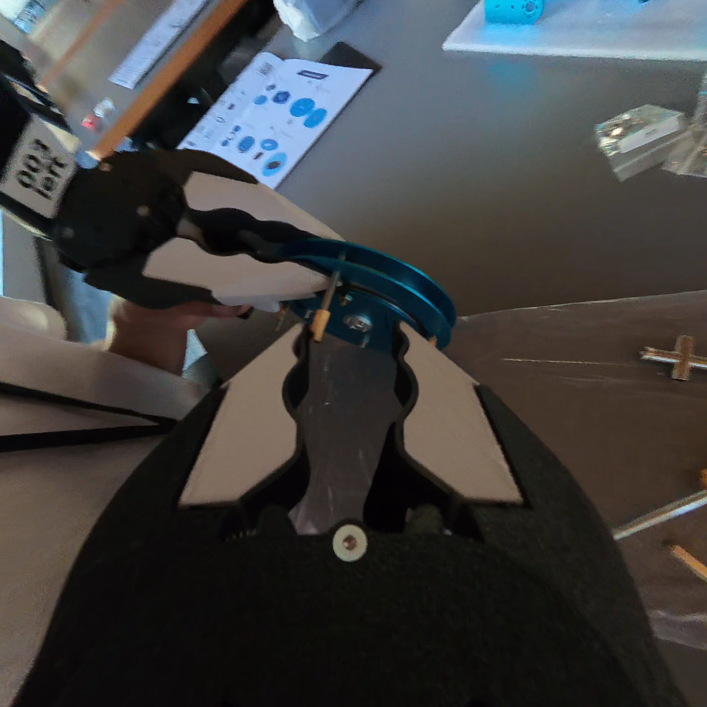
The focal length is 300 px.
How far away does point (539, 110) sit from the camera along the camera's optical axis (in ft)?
0.844

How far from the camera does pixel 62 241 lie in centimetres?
15.7

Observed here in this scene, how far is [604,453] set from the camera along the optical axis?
16.6 cm

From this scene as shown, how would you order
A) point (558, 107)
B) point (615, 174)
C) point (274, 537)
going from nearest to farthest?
point (274, 537) < point (615, 174) < point (558, 107)

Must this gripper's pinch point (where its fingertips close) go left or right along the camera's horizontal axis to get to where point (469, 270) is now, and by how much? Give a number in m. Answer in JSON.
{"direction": "right", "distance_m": 0.093}

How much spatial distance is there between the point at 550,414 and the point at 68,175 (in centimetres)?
30.9

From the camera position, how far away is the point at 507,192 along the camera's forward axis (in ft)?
0.801

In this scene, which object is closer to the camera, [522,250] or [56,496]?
[56,496]

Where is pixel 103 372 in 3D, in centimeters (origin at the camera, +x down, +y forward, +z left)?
(1.5, 23.2, 19.5)

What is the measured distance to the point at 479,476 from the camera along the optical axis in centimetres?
6.7

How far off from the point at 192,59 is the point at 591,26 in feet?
3.017

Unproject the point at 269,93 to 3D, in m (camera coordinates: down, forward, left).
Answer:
(-0.400, 0.457, 0.129)

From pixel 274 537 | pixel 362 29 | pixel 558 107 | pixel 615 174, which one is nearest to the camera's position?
pixel 274 537

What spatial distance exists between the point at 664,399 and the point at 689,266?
0.085 m

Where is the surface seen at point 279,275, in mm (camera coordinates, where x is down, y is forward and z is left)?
(-38, 144, 36)

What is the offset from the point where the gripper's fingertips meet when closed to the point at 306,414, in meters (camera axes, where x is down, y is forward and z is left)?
(0.067, 0.100, 0.039)

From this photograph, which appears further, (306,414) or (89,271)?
(306,414)

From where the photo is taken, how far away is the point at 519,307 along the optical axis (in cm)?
21.1

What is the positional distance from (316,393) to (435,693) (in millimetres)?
223

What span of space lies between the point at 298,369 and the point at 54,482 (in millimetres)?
170

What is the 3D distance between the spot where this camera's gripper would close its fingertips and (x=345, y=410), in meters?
0.106

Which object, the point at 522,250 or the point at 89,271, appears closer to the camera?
the point at 89,271

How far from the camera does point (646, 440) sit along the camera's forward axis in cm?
16.1

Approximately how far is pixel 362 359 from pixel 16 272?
3467 millimetres

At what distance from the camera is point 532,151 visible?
247 mm

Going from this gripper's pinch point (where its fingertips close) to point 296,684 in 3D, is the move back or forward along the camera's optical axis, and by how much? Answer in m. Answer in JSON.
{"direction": "back", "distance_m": 0.115}

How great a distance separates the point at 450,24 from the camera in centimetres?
34.6
